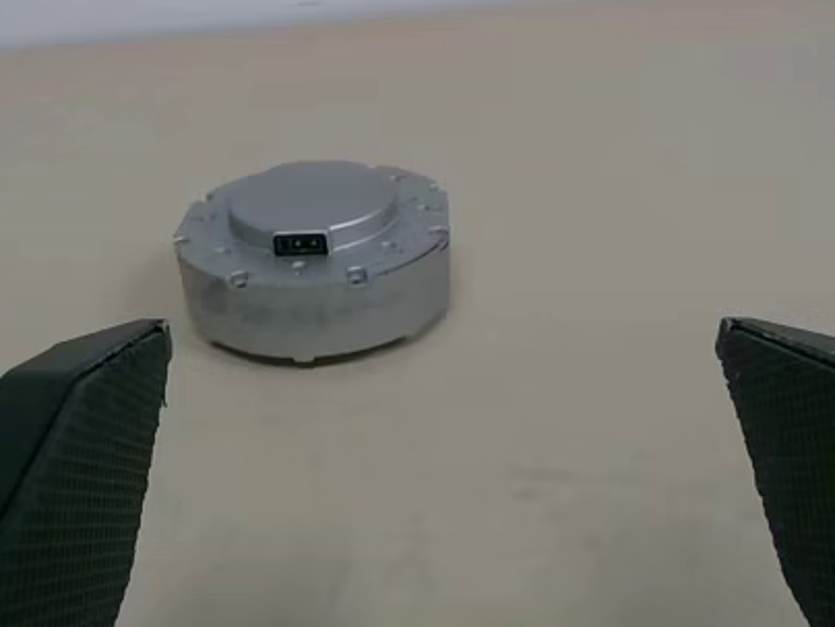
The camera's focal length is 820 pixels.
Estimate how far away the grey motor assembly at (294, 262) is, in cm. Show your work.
True span ~ 8.0 cm
Opposite edges: (185, 285), (448, 232)
Apparent span = sqrt((448 - 185)**2 + (285 - 232)**2) = 268 px
Depth = focal length * true span / apparent span = 820 * 8.0 / 268 = 24.5 cm
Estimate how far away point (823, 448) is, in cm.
7.9
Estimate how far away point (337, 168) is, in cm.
26.7
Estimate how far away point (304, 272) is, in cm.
22.9
